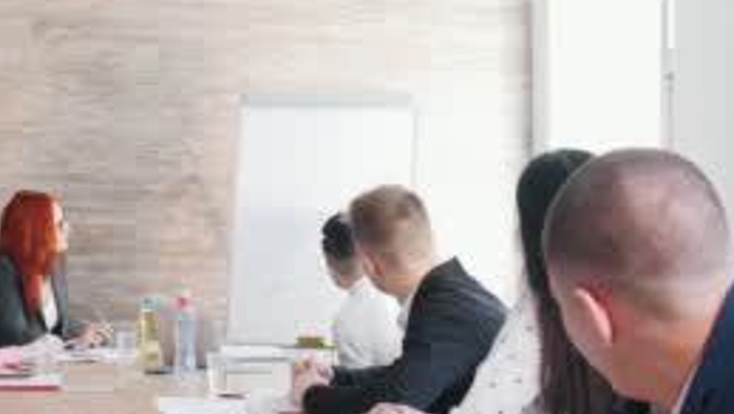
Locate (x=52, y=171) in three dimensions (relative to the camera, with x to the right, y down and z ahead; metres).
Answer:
(-1.56, -0.18, 5.78)

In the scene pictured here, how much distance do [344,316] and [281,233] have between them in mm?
1746

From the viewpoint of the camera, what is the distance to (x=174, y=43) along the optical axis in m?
5.89

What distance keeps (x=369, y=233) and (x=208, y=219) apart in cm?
291

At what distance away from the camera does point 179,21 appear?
5.90 m

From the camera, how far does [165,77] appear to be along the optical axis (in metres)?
5.88

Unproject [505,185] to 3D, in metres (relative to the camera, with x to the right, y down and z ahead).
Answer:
(0.69, -0.10, 6.15)

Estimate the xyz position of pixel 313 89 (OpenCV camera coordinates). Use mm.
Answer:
(-276, -583, 5979)

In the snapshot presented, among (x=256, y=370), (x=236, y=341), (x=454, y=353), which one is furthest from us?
(x=236, y=341)

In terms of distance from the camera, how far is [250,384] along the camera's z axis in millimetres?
3395

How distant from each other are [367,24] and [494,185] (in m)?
1.03

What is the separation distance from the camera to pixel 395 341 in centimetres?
411

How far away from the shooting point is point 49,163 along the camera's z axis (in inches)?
228

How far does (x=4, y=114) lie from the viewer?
575 centimetres

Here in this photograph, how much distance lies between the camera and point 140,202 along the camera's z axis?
584 centimetres

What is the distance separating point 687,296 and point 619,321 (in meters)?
0.07

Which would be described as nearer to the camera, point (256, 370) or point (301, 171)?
point (256, 370)

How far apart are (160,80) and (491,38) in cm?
167

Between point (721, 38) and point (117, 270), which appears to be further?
point (117, 270)

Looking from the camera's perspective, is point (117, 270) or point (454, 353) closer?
point (454, 353)

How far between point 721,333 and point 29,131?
5041 millimetres

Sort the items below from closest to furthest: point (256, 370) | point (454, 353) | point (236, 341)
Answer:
point (454, 353)
point (256, 370)
point (236, 341)

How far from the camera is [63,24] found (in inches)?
229
